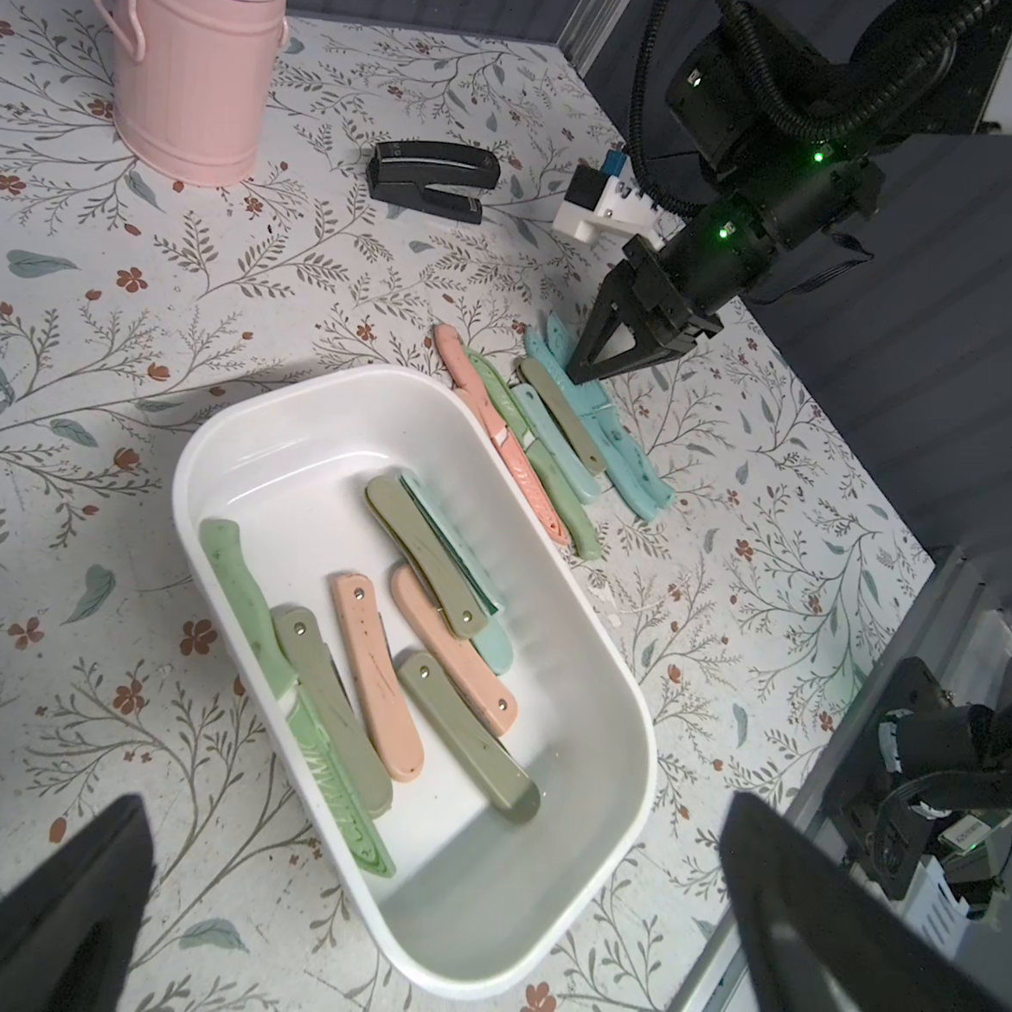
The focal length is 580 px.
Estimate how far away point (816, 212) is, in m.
0.353
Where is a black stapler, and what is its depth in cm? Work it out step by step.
Location: (408, 163)
Opposite edges: (370, 160), (488, 189)
Size in the image = sqrt((488 - 370)^2 + (189 - 160)^2) = 122 px
Real size: about 9.9 cm
Depth = focal length * real size / size in the image = 580 * 9.9 / 122 = 47.1 cm
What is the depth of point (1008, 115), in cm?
28.2
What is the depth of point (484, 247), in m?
0.499
